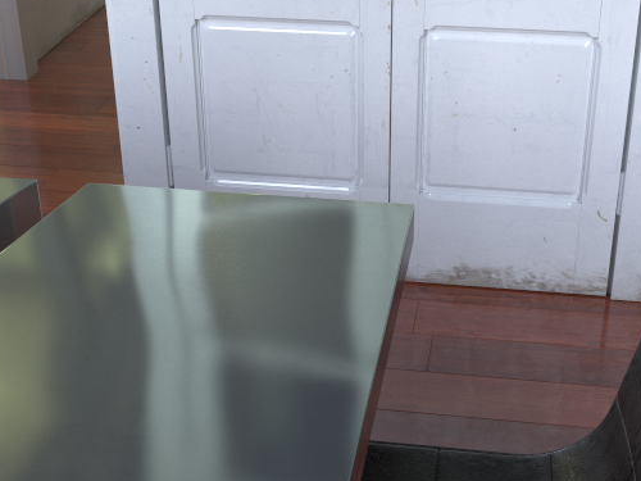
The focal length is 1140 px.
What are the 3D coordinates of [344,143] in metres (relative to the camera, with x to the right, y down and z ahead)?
(0.05, -0.22, 2.57)

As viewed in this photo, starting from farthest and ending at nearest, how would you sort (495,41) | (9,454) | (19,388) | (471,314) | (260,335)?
1. (471,314)
2. (495,41)
3. (260,335)
4. (19,388)
5. (9,454)

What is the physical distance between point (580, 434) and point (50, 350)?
1.23 m

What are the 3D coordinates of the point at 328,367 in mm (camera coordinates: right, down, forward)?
(9, 138, 1239)

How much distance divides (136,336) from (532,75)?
138cm

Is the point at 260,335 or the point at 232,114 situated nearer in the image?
the point at 260,335

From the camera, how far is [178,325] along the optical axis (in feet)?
4.33

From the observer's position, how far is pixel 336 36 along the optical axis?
2456 mm

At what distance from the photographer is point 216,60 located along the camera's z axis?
8.31 feet

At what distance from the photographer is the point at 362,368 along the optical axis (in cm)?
124

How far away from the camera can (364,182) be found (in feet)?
8.52

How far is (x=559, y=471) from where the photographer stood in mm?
1357

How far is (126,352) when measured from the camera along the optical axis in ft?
4.18

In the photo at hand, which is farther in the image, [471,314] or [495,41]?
[471,314]

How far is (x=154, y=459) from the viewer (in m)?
1.11

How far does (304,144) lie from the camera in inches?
102

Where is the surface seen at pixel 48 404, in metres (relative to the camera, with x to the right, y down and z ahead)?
(-0.28, 0.17, 1.19)

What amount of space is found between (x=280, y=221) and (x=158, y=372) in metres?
0.37

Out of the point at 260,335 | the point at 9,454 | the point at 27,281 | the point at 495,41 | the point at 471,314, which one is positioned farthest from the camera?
the point at 471,314

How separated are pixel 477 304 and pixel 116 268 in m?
1.33

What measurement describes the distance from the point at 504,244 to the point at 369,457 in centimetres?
128

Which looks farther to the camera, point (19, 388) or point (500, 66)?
point (500, 66)

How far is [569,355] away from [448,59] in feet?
2.26
